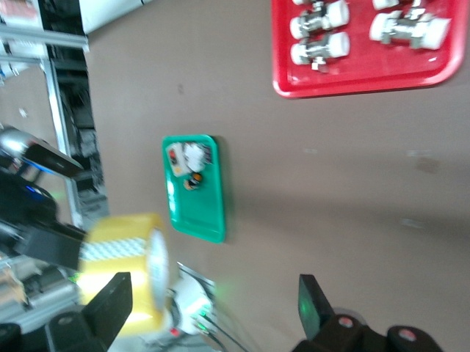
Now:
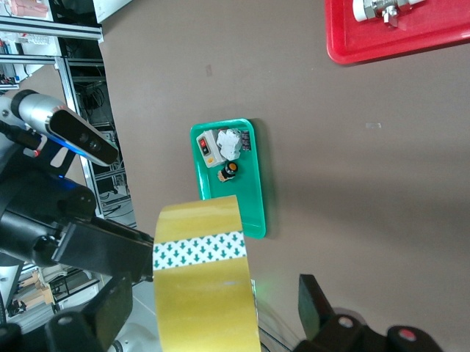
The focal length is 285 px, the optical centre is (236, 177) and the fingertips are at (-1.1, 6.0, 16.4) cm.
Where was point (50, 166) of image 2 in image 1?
[22, 179]
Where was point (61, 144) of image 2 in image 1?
[32, 165]
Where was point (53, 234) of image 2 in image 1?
[21, 235]
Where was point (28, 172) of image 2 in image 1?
[5, 184]
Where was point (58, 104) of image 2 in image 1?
[31, 137]
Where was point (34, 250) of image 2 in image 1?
[7, 246]
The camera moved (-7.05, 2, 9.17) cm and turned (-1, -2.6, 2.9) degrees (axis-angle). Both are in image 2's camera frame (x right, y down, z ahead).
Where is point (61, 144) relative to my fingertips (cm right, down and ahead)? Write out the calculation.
In image 1: (32, 165)
Lens distortion: small
With the camera's turn undone = (32, 165) rotated by (1, 2.6, -2.9) degrees = (50, 170)
Shift in y = 170 - 144 = 26 px
Pixels from centre = 170 - 177 = -7 px
Depth = (focal length * move down - pixels from centre * move ahead) / shift = (285 * 2 - (-7) * 9.17) / 26 = (570 - (-64.19)) / 26 = 634.19 / 26 = 24.4 cm
Right of the camera: about -15.2 cm
Down from the camera: about -2.8 cm
Offset = (right, down, depth) - fingertips = (-15.2, -2.8, 24.4) - (-1.1, 6.0, 16.4) = (-14.1, -8.8, 8.0) cm
Would the fingertips close on that exact spot? no
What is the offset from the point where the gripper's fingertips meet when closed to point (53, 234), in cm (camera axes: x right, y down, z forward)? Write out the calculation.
In image 1: (21, 235)
Lens distortion: small
With the camera's turn undone = (21, 235) rotated by (1, 2.6, -2.9) degrees = (44, 238)
Shift in x = 44 - 53 = -9 px, too small to triangulate
Depth by eye: about 19.5 cm
Right of the camera: about -12.7 cm
Down from the camera: about 4.0 cm
Offset = (right, down, depth) - fingertips = (-12.7, 4.0, 19.5) - (-1.1, 6.0, 16.4) = (-11.6, -2.0, 3.1) cm
Would the fingertips close on that exact spot? no
